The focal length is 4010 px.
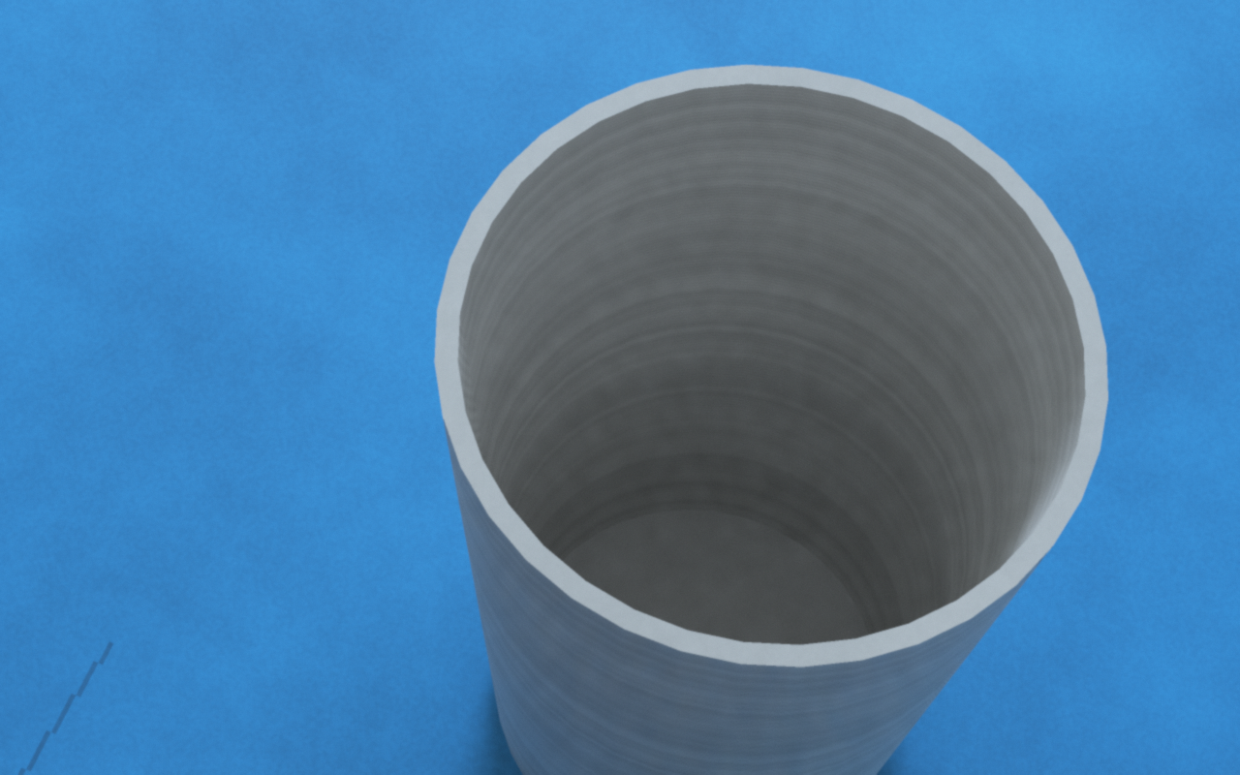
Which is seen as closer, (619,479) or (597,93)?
(619,479)

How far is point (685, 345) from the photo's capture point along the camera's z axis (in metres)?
0.59

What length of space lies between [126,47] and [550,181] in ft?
0.49

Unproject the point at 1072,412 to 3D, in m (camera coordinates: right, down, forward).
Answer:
(0.059, 0.003, 0.526)

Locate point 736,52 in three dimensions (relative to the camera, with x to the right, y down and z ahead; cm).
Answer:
(2.0, -5.6, 67.1)

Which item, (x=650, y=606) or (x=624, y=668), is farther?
(x=650, y=606)

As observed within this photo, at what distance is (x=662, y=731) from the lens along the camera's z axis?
0.54m

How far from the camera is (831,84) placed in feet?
1.77

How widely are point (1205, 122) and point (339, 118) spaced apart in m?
0.14

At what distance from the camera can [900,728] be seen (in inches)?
22.02

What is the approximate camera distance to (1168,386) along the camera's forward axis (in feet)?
2.13

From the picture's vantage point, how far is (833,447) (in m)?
0.60

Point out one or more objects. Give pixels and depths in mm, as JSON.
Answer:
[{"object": "cup", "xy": [756, 420], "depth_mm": 605}]

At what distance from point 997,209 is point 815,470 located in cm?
8.3

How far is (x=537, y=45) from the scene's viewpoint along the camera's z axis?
0.67m

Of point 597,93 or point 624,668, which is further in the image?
point 597,93

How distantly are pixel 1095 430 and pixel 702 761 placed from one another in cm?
7.3

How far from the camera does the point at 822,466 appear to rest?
1.993 ft
